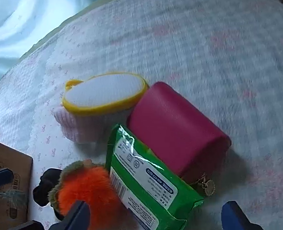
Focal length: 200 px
Question: Check whether the distance from the camera to the green fuzzy collar at (68, 172) is below 11 cm. Reply YES or NO.
Answer: NO

Question: Less than 8 cm from the camera: is that where the magenta pouch at (177, 134) is? Reply YES or NO.
Answer: NO

Question: what is distance of the green wipes pack at (151, 186) to the camera
(in centimeters)
Answer: 15.7 cm

Question: what depth is the black scrunchie at (45, 186) at
(in centimeters)
Answer: 22.9 cm

Question: Pick the farther one: the spot at (107, 187) or the spot at (87, 24).
Answer: The spot at (87, 24)

Question: In this photo, does the spot at (142, 30) lie less than 49 cm from the point the shot was taken from? Reply YES or NO.
Answer: YES

Question: What's the distance from my viewpoint to the spot at (233, 217) in centimeters?
Answer: 8.9 cm

Question: How far into the scene is the spot at (279, 221), counting from the camera in centimeters?
Answer: 12.4 cm

